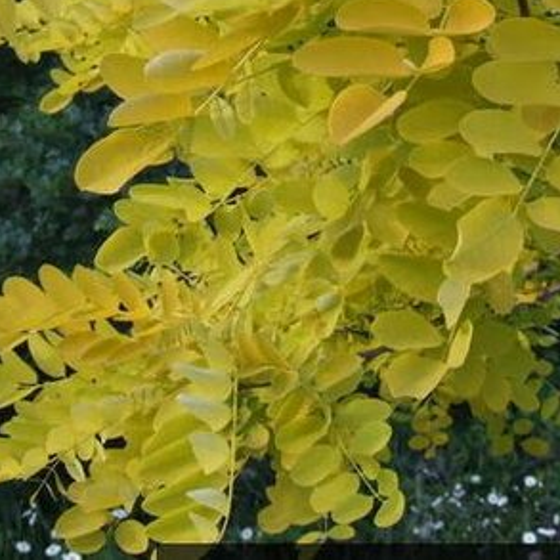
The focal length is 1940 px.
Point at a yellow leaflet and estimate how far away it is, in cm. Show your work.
Position in the image: (350, 58)
Edge pixels: (293, 56), (409, 65)
Size in the image = √((409 − 293)² + (65 − 56)²) = 116 px
Physical size ≈ 4.4 cm
Distance = focal length × physical size / size in the image = 1940 × 4.4 / 116 = 73.6 cm
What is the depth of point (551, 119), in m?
0.786
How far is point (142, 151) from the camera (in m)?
0.860
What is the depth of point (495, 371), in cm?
101.2
